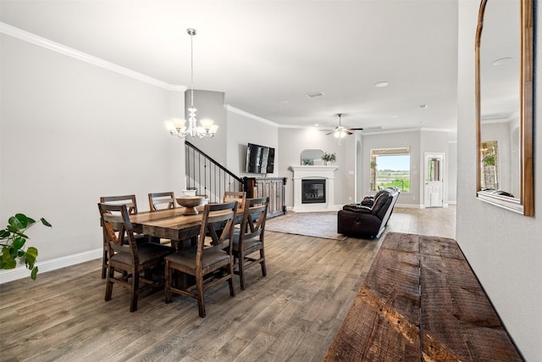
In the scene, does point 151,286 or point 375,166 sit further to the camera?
point 375,166

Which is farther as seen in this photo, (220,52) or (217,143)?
(217,143)

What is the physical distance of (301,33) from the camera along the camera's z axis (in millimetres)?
3049

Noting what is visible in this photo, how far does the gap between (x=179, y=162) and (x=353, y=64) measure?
3488 millimetres

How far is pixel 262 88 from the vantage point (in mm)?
5027

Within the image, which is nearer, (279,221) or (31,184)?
(31,184)

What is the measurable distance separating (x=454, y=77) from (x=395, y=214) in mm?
4772

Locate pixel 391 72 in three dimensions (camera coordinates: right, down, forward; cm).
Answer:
(199, -179, 422)

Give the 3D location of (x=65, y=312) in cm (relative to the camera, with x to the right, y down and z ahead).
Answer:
(-185, 118, 230)

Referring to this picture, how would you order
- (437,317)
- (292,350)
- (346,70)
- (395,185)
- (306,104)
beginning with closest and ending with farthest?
(437,317) < (292,350) < (346,70) < (306,104) < (395,185)

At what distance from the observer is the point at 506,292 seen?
32.5 inches

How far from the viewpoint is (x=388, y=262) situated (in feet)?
5.13

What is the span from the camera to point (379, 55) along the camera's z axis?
3621mm

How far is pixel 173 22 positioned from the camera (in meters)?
2.83

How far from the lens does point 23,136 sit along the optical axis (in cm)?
309

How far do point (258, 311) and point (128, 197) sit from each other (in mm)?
2207

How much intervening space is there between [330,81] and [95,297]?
4621 mm

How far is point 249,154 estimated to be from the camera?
7004 millimetres

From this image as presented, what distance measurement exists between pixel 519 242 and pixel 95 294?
3299 millimetres

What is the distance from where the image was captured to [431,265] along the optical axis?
1438 mm

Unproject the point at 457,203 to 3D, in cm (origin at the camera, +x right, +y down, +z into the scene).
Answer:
(131, 15, 179)

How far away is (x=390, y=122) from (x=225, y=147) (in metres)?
5.41

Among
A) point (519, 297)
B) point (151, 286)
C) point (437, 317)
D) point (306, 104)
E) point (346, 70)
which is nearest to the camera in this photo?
point (519, 297)
